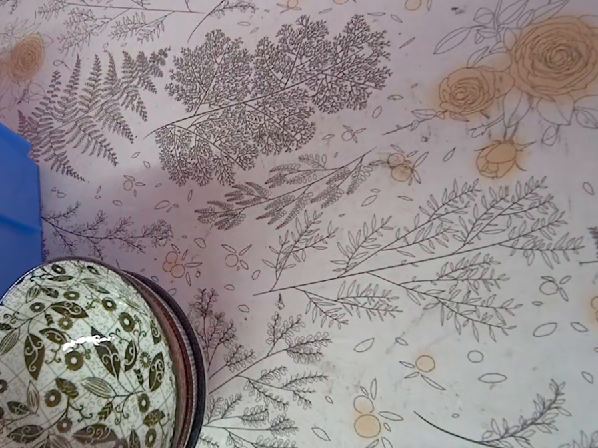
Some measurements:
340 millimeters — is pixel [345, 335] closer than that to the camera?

Yes.

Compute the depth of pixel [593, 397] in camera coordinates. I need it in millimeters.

Roughly 247 millimeters.

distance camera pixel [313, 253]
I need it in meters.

Roughly 0.278 meters.

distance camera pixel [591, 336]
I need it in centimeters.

Roughly 25.3 centimeters.

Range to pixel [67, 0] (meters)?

Roughly 0.355 meters.

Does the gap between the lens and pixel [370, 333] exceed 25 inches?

No.

